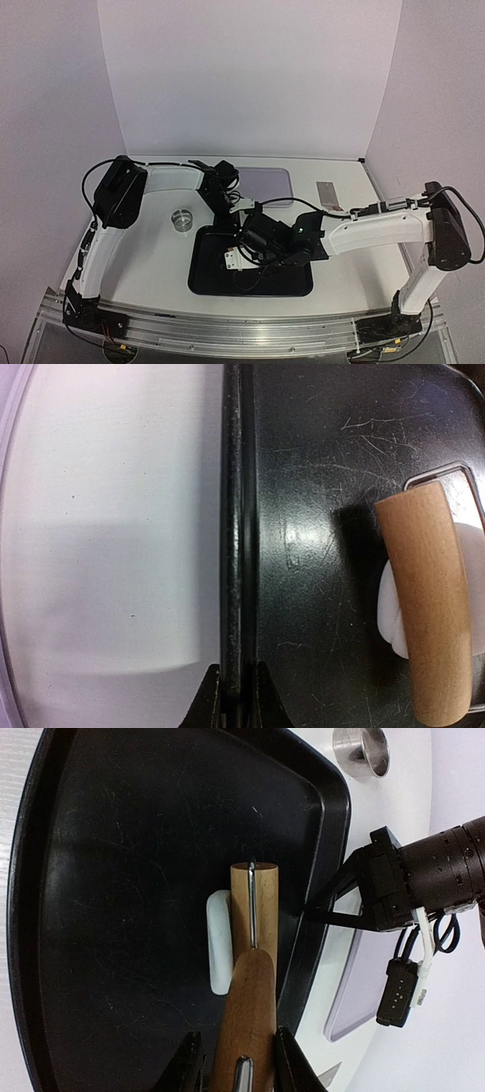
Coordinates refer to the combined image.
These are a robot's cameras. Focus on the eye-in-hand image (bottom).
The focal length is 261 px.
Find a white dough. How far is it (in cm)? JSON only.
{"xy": [219, 948], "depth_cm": 16.6}
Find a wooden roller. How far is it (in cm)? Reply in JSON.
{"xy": [254, 906], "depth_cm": 14.8}
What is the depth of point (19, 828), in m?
0.090
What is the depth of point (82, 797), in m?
0.116
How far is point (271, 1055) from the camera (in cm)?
7.9
